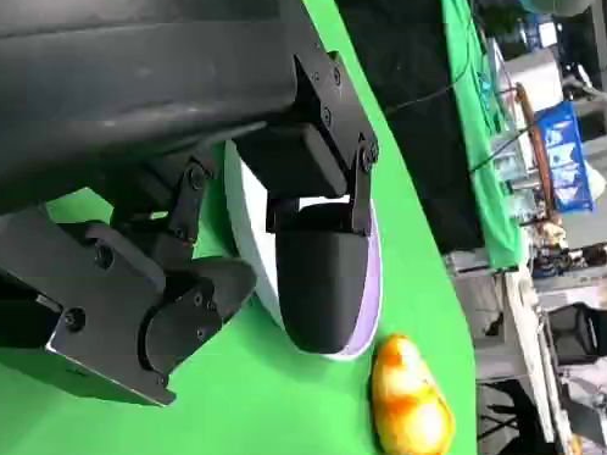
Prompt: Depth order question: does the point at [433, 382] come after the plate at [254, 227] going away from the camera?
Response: Yes

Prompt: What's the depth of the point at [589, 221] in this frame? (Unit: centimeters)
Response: It's about 132.2 cm away.

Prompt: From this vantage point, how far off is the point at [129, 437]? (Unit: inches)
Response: Approximately 6.8 in.

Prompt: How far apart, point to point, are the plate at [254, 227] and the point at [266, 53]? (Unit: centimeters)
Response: Just about 15.6 cm.

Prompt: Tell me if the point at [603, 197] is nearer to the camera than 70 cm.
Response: No

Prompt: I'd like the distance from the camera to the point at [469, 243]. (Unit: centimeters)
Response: That's 107.0 cm.

